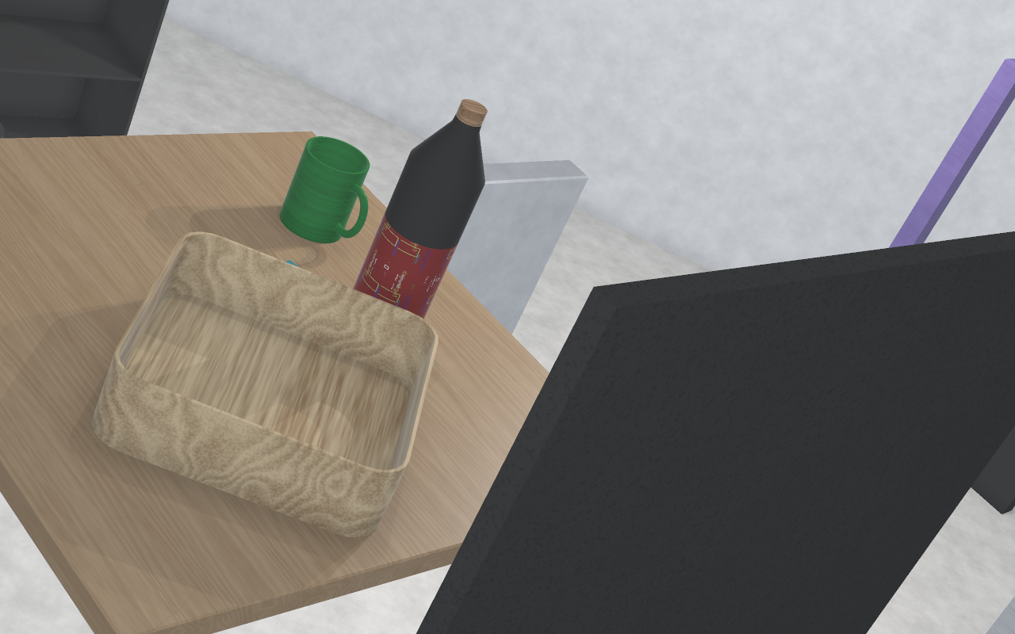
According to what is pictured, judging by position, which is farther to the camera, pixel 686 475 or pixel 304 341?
pixel 304 341

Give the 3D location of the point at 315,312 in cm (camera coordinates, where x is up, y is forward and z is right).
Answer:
(0.5, 175.0, -21.2)

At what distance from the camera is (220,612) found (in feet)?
4.544

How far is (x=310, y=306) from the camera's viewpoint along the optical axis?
1747mm

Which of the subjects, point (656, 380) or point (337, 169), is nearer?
point (656, 380)

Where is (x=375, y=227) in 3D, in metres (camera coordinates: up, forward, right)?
(0.115, 2.044, -0.170)

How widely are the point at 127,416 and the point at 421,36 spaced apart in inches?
119.42

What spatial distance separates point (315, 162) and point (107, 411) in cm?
51.9

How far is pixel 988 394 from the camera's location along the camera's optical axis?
1404 millimetres

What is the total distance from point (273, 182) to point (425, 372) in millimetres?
473

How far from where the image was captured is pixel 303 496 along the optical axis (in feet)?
4.949

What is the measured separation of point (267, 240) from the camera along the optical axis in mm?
1915

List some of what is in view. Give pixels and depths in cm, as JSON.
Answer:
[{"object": "mug", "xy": [326, 191], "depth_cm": 191.7}]

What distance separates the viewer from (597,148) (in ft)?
14.589

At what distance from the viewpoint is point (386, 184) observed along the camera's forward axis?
4.204m

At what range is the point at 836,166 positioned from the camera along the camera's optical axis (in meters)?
4.348

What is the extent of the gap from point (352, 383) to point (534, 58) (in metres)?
2.745

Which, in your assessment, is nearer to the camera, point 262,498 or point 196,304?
point 262,498
